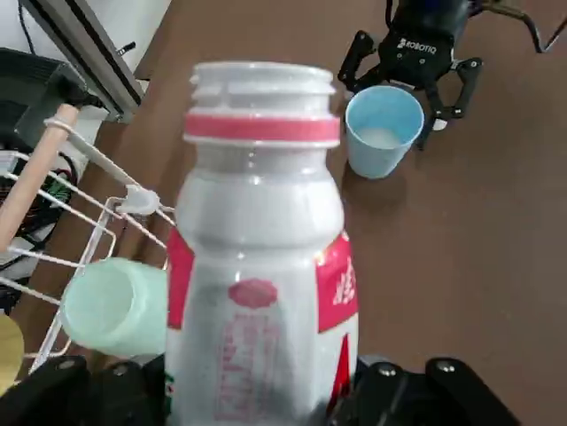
Which object, the surface at <192, 251> or the surface at <521, 130>, has more distance to the camera? Tell me briefly.
The surface at <521, 130> is further.
I need to know which of the surface at <112, 378> and the surface at <52, 239> is farther from the camera. Tell me briefly.
the surface at <52, 239>
Which object, the surface at <236, 398> or the surface at <75, 39>, has more distance to the camera? Tell me briefly.
The more distant is the surface at <75, 39>.
How distant is the surface at <521, 130> from the surface at <236, 398>? (Unit: cm) Tell me briefly.
Straight line: 47.4 centimetres.
Using depth, how far is the surface at <52, 239> from the surface at <75, 39>? (Unit: cm) Tell me briefly.
It comes to 22.7 centimetres.
